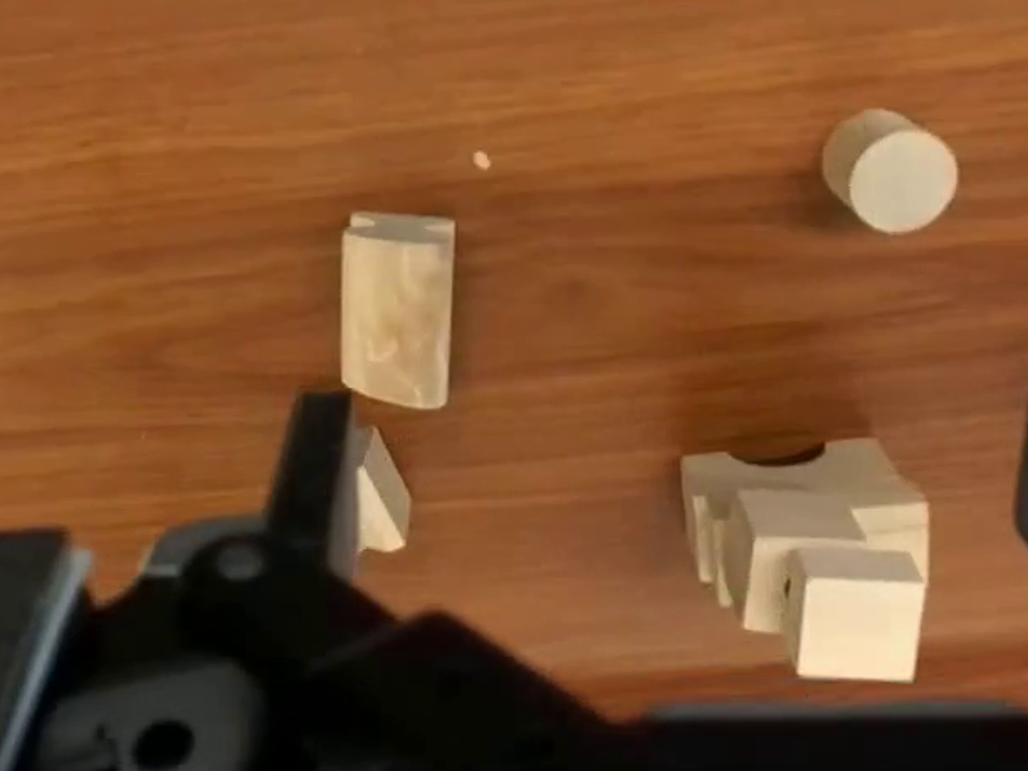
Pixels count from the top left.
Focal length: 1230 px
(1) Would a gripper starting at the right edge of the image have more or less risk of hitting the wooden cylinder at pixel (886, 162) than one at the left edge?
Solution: more
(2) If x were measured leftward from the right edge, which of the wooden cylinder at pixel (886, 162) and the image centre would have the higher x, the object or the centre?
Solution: the centre
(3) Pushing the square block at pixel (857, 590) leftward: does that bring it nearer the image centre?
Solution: yes
